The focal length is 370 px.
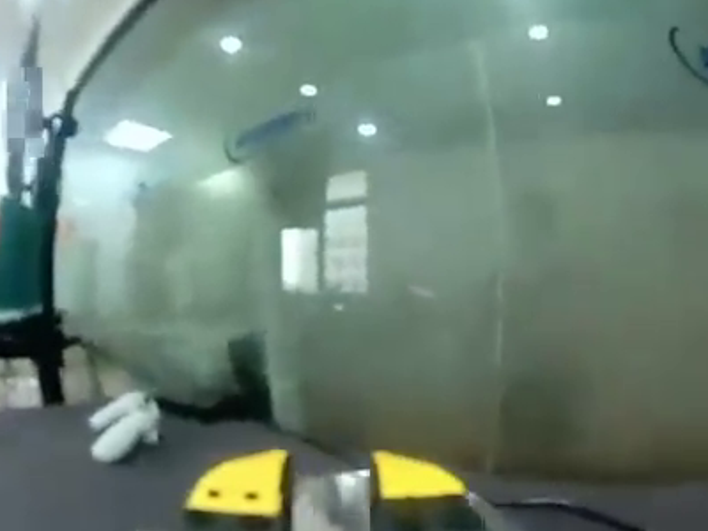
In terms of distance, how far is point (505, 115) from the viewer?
1.425 feet

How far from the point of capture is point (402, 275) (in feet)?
1.705

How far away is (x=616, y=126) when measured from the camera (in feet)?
1.148

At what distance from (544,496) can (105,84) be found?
2234 mm

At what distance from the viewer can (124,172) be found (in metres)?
1.128

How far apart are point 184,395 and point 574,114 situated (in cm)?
80.9

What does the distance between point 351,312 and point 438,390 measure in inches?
7.01

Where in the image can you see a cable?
(634, 530)

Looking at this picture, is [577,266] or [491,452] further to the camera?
[491,452]

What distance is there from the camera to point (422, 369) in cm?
50.0

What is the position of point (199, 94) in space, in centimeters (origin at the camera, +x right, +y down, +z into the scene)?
(-39.8, -45.6, 84.5)

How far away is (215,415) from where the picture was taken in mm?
594

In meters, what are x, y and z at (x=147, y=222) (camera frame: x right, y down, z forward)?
(-0.610, -0.136, 0.982)

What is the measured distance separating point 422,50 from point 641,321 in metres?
0.481

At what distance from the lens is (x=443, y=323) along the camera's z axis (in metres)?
0.485

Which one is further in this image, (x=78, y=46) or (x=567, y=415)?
(x=78, y=46)

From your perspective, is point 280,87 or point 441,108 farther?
point 280,87

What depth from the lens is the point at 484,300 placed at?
1.488 feet
